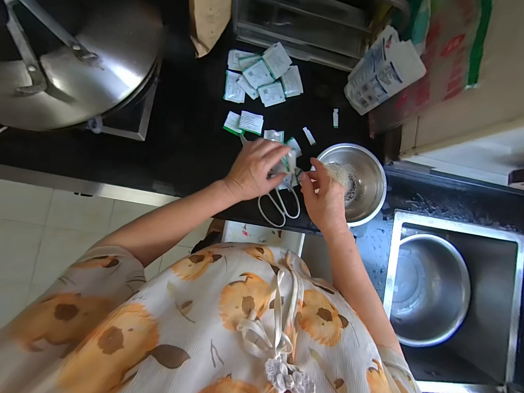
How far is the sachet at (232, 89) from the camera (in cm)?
51.7
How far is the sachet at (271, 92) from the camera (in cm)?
53.0
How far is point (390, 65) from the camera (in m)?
0.456
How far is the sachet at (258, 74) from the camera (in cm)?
52.0
